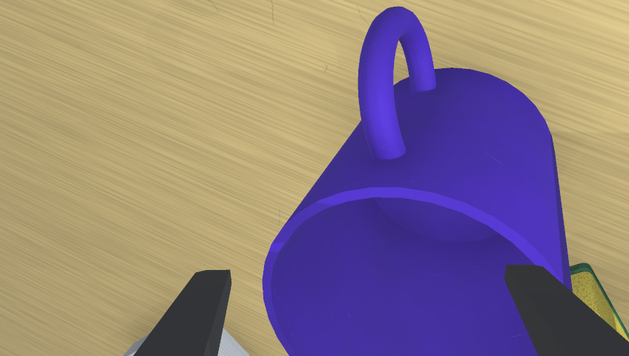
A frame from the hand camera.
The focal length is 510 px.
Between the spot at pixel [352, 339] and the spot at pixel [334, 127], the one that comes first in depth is the spot at pixel [352, 339].
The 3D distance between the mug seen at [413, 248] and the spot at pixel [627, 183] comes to 97 millimetres.
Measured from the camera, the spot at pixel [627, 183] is 220 millimetres away.
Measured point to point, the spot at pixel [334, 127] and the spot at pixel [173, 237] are 142 millimetres apart.
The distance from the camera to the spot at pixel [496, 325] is 192 millimetres.
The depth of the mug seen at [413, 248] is 253 millimetres.
